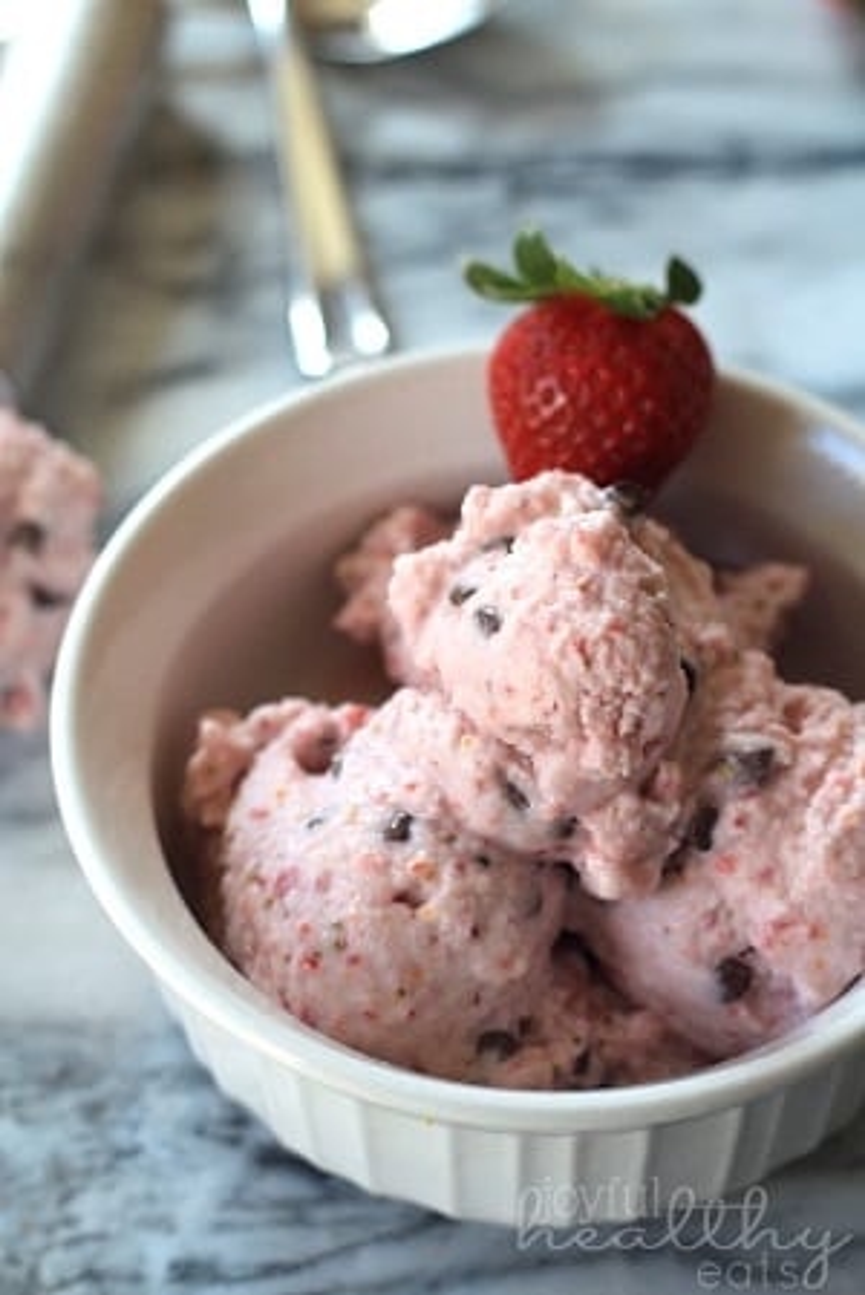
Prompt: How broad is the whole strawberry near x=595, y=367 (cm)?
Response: approximately 3.6 cm

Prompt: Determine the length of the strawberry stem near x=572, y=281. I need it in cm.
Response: approximately 3.3 cm

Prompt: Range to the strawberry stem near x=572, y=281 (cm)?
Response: approximately 39.8 cm

